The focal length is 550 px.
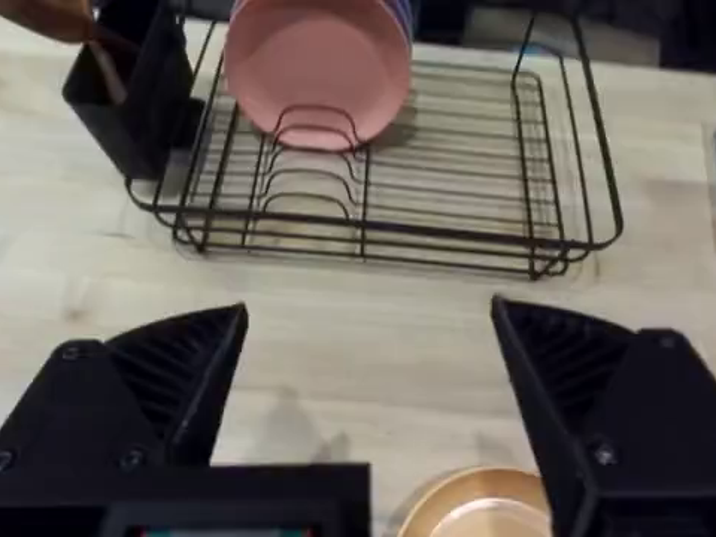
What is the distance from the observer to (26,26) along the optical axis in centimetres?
36.7

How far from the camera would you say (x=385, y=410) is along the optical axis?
17.86 inches

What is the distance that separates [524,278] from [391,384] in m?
0.17

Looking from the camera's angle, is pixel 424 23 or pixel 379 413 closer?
pixel 379 413

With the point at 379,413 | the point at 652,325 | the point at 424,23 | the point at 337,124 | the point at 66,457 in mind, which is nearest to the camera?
the point at 66,457

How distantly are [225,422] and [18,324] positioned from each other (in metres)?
0.20

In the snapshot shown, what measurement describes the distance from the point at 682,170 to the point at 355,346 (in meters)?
0.42

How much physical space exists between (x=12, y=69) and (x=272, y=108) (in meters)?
0.32

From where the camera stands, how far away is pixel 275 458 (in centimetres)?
43.4

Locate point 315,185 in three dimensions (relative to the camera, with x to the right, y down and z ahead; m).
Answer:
(-0.044, -0.085, 0.558)

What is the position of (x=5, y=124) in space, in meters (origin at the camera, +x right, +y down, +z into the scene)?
(-0.372, -0.152, 0.574)

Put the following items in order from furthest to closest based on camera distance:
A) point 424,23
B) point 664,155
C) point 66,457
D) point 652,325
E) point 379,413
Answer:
1. point 424,23
2. point 664,155
3. point 652,325
4. point 379,413
5. point 66,457

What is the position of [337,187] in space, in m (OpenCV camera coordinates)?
(-0.021, -0.084, 0.558)

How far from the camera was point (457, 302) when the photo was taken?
19.85 inches

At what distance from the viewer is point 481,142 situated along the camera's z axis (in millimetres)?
599

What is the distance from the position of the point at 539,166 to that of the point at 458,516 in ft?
1.19

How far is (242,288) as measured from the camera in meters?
0.50

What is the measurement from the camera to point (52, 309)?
479 millimetres

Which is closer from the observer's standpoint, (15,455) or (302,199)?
(15,455)

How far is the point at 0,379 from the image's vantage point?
0.45 m

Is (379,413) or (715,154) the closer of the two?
(379,413)

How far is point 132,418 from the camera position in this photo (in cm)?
13.0

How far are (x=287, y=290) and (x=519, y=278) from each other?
22.0 centimetres
